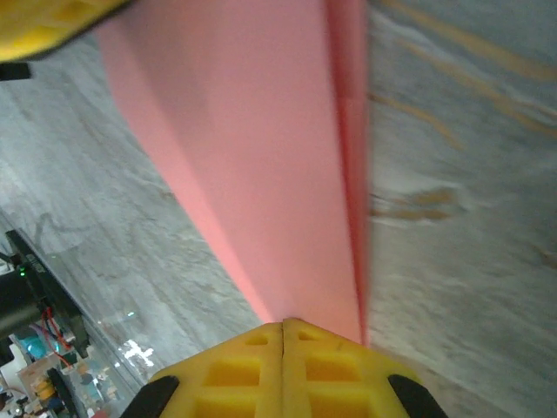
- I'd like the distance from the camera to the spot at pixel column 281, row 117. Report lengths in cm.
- 7.1 cm
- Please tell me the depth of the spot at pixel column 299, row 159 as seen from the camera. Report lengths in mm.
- 72 mm
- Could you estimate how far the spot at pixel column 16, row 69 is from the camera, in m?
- 0.111 m
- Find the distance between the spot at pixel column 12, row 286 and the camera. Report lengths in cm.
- 34.8 cm
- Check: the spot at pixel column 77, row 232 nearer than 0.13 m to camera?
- no
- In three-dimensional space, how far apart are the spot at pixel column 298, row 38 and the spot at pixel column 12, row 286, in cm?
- 41.6 cm
